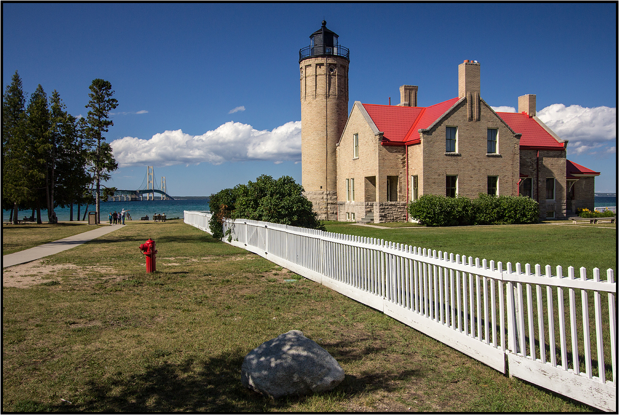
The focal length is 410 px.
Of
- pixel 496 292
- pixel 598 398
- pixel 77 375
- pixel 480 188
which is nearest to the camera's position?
pixel 598 398

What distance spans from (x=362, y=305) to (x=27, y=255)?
39.3ft

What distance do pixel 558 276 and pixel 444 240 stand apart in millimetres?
12878

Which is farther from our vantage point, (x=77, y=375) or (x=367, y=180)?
(x=367, y=180)

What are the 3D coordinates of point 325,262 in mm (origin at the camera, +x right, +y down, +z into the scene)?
(348, 1237, 9164)

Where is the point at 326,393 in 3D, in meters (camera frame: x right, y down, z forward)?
(0.17, 1.85, 4.09)

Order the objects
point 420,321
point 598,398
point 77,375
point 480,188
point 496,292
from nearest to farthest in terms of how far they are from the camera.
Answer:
1. point 598,398
2. point 77,375
3. point 420,321
4. point 496,292
5. point 480,188

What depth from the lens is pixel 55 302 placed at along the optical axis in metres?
7.59

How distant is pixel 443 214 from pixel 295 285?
57.3ft

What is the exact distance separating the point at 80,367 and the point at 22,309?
10.7 feet

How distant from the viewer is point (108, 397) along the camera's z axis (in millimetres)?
4031

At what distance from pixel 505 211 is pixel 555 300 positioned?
2037 cm

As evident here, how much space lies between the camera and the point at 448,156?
26750mm

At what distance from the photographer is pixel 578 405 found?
384cm

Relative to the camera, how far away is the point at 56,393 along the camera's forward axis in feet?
13.5

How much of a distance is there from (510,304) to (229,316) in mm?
4271

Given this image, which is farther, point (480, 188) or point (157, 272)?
point (480, 188)

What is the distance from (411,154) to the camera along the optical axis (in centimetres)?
2762

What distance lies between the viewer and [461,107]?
2686cm

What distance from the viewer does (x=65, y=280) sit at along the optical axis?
31.5 feet

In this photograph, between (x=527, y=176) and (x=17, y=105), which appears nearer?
(x=527, y=176)

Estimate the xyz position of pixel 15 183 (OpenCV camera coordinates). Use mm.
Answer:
(-23081, -1902, 32188)

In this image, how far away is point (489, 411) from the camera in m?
3.80
